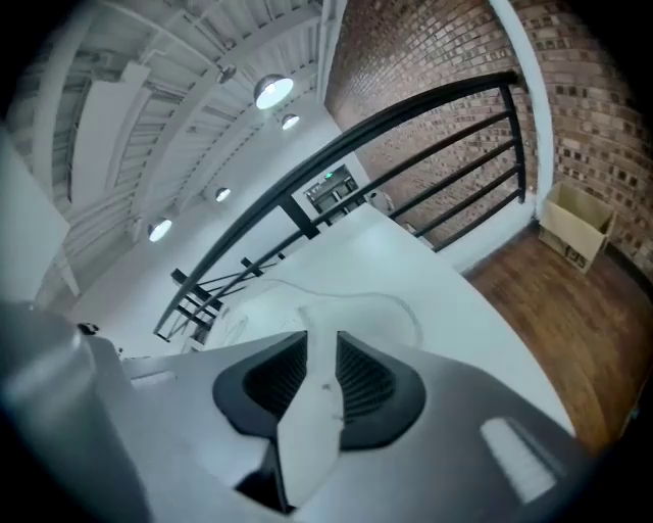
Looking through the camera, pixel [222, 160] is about 3.8 m away.
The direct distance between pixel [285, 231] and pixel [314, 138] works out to 3.0 m.
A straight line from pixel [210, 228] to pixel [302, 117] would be 4.5 m long.
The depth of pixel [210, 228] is 4.4 m.
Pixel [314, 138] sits 3.9 m from the camera.
